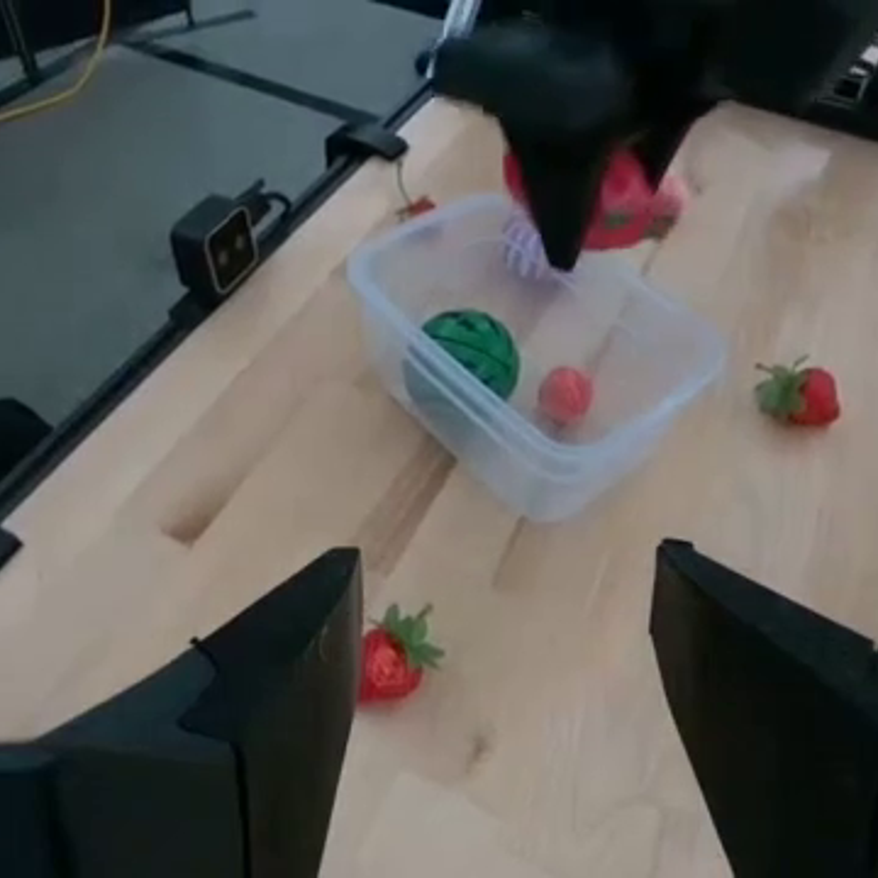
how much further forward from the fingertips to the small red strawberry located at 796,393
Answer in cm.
32.9 centimeters
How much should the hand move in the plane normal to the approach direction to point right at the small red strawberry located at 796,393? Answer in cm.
19.7 centimeters right, then 7.4 centimeters down
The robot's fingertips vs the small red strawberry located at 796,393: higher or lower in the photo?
lower
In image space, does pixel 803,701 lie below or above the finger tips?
below
